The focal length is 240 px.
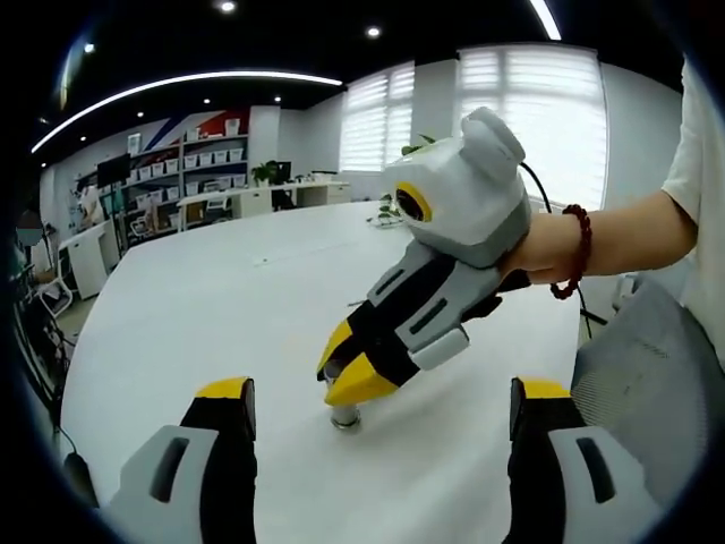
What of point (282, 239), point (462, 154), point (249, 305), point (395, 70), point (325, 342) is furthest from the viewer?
point (395, 70)

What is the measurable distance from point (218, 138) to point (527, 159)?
5.098 metres

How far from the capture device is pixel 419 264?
0.163 metres

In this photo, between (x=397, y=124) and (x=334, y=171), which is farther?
(x=334, y=171)

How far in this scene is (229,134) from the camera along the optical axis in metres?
3.486

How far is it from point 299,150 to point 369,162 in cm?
237.8

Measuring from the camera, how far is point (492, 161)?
3.72 inches

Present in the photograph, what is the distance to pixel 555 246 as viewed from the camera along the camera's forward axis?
123 millimetres

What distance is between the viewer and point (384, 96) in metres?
2.942

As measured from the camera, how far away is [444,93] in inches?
86.46

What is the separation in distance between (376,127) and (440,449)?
12.934 ft

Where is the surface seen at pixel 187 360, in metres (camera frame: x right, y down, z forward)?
(-0.230, 0.102, 0.206)

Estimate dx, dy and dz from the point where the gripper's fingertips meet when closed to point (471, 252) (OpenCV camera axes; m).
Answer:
(0.045, -0.071, 0.003)

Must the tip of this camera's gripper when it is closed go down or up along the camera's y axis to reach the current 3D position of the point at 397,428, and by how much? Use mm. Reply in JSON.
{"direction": "down", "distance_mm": 72}

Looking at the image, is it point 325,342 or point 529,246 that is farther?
point 325,342

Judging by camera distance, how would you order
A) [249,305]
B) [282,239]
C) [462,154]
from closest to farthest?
[462,154] → [249,305] → [282,239]

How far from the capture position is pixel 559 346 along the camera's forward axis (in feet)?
0.872

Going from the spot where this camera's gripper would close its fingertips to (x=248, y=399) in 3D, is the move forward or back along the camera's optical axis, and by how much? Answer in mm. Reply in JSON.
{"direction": "back", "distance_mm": 33}

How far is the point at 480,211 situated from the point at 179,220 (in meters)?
3.251

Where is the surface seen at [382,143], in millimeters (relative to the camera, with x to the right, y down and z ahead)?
(58, -2007, 3224)

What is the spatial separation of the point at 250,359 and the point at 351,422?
140 mm

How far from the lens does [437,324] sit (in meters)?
0.122

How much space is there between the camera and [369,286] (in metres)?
0.414

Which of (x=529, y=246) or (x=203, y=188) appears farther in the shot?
(x=203, y=188)

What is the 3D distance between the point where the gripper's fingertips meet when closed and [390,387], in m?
0.018

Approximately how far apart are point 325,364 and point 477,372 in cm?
17.4

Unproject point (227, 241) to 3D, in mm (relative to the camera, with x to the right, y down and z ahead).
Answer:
(-456, -104, 614)
